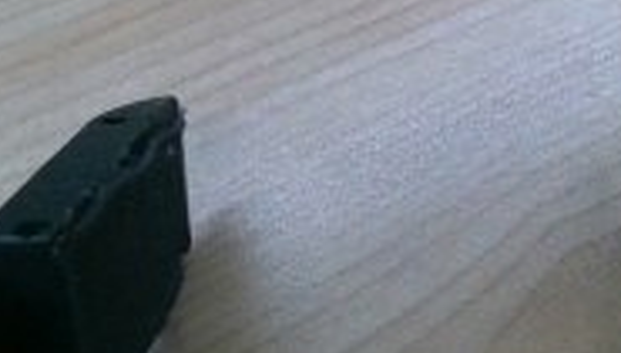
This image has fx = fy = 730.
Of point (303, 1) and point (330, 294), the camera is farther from point (303, 1).
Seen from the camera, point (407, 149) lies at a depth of 114 millimetres.
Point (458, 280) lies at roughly 104 millimetres from the camera.
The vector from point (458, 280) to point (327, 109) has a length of 34 millimetres.
